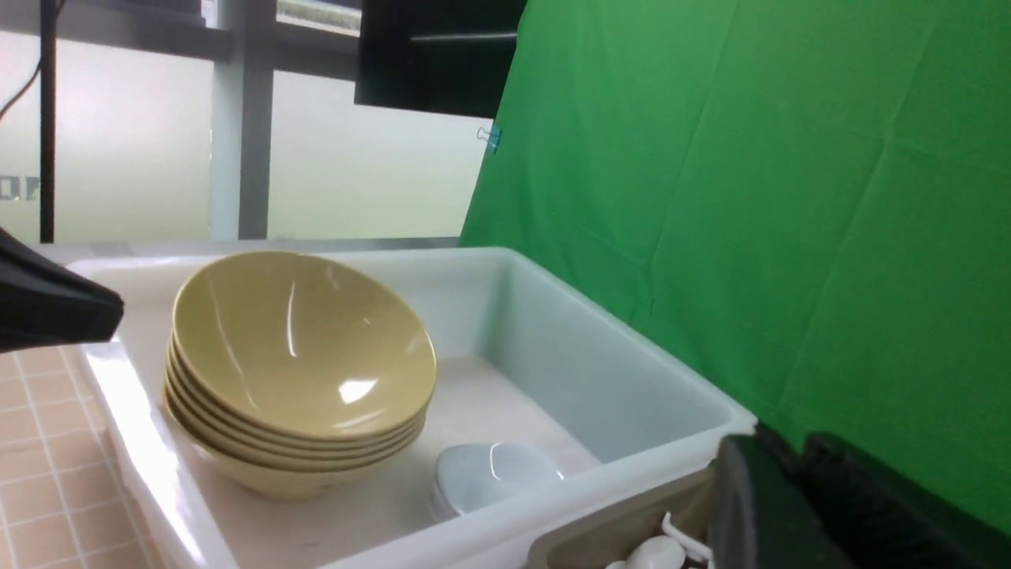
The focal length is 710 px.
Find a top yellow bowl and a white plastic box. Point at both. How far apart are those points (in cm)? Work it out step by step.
Top yellow bowl: pixel (306, 350), depth ≈ 66.5 cm
White plastic box: pixel (556, 382), depth ≈ 86.1 cm
Offset in the image plane ≈ 24.7 cm
Depth offset = 86.1 − 66.5 = 19.6 cm
Total distance = √(offset in the image plane² + depth offset²) = √(24.7² + 19.6²) = 31.5 cm
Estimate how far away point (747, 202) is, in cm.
69.2
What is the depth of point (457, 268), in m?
0.852
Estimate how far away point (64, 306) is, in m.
0.345
